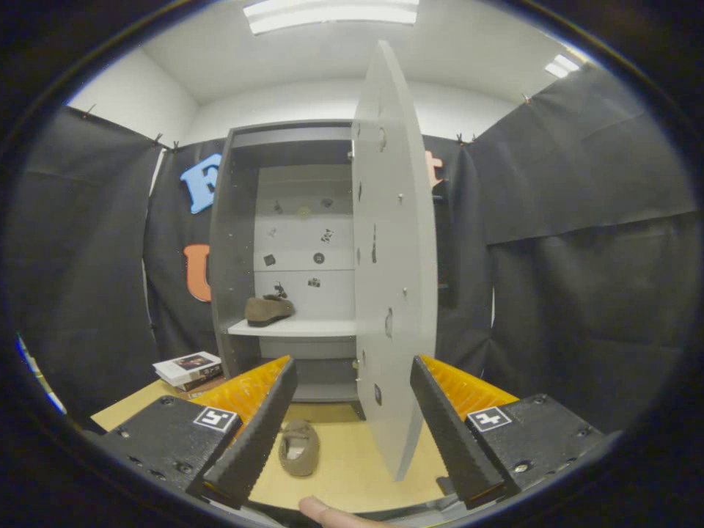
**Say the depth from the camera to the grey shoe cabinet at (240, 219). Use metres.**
0.573 meters.

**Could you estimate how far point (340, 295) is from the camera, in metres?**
0.721 meters.

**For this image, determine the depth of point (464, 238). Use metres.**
1.089 meters.

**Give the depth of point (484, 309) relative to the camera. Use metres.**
1.065 meters.

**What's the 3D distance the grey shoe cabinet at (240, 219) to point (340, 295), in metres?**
0.384 meters.

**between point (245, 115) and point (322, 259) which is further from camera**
Point (245, 115).

